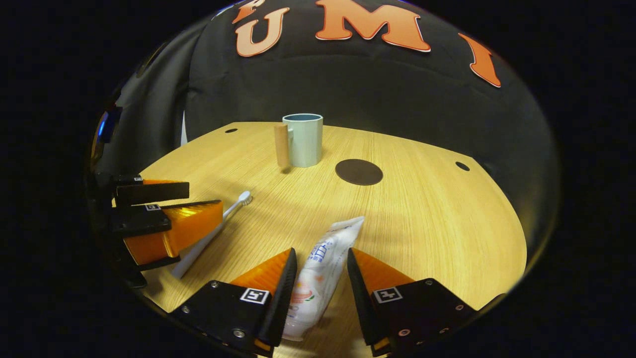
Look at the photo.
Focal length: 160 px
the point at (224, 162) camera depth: 0.318 meters
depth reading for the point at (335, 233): 0.159 meters
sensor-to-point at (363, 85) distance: 0.388 meters
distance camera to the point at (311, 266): 0.121 meters
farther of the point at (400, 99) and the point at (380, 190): the point at (400, 99)
